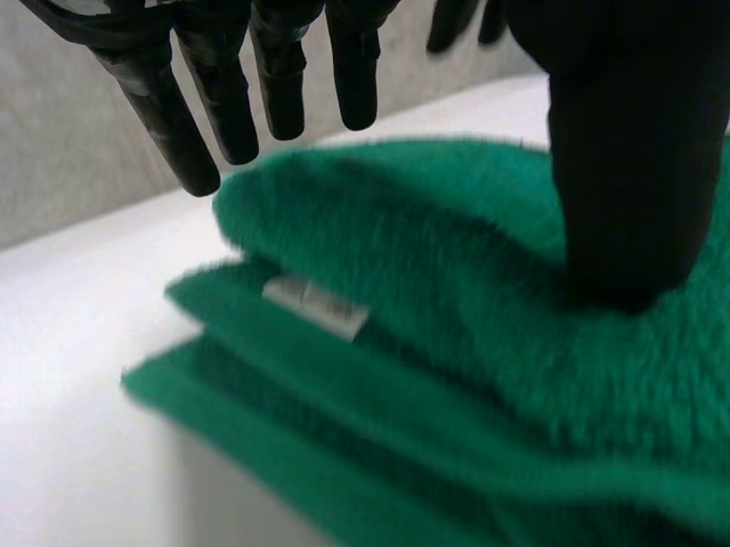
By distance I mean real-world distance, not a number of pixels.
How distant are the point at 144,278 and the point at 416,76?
57.5 cm

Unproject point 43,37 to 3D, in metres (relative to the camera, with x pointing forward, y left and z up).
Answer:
(0.478, 0.346, 0.259)

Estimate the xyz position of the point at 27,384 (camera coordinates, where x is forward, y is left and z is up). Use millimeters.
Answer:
(302, 231, -73)

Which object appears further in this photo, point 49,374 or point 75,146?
point 75,146

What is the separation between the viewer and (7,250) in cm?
50.0

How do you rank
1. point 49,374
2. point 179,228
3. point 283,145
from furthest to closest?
point 283,145
point 179,228
point 49,374

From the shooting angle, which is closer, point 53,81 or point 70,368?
point 70,368

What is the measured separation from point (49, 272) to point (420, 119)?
0.530 meters

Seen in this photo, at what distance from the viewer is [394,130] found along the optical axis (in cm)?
65.6

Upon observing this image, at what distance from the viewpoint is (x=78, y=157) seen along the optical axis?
524mm

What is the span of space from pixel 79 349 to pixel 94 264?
0.137 m

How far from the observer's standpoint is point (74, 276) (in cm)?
41.8

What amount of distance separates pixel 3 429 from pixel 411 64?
719 millimetres

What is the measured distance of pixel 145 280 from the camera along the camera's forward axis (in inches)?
15.48

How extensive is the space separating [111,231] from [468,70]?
0.659 meters

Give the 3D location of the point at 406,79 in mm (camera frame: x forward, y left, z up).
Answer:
(749, -68, 333)

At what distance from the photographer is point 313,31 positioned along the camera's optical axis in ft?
2.099

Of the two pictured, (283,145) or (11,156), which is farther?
(283,145)

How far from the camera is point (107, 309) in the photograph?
14.33 inches

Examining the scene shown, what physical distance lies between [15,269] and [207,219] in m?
0.193

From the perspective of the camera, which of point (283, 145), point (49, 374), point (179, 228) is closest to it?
point (49, 374)

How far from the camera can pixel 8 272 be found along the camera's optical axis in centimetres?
44.5

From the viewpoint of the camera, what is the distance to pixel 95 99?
51.7 cm
